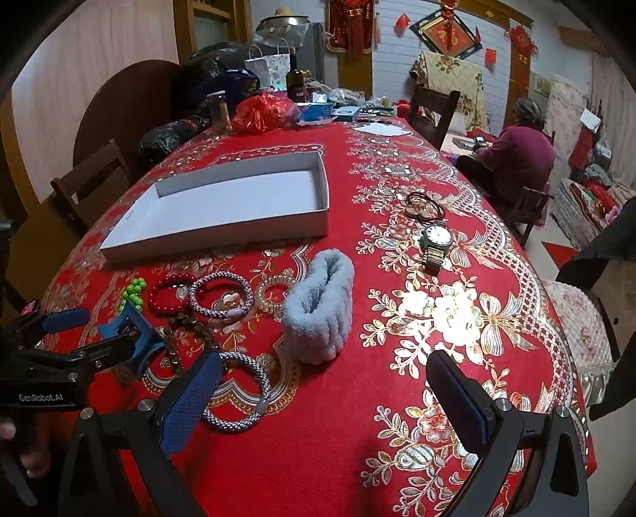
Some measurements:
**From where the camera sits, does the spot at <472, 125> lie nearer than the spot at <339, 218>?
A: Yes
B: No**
B

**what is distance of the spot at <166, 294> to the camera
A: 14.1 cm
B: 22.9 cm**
B

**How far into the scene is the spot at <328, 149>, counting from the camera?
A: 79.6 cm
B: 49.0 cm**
B

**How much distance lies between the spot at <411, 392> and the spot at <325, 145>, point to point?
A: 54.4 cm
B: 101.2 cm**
A

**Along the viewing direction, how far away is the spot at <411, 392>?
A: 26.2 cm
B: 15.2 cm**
B

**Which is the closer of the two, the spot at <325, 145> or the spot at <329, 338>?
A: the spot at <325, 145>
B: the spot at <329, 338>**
B

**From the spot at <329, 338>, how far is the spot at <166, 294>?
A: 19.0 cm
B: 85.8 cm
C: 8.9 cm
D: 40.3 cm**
A

